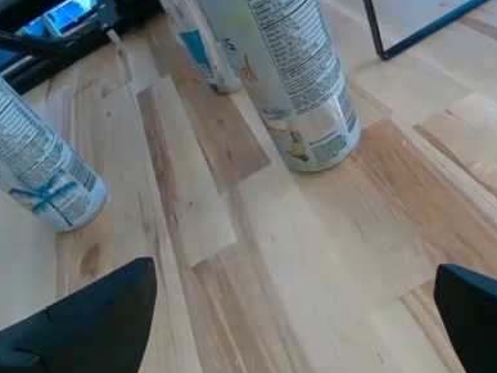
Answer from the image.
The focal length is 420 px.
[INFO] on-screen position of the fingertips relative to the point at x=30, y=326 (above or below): above
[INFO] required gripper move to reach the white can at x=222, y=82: 5.0 cm left, 2.8 cm up, 30.1 cm forward
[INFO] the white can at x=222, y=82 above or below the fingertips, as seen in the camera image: above
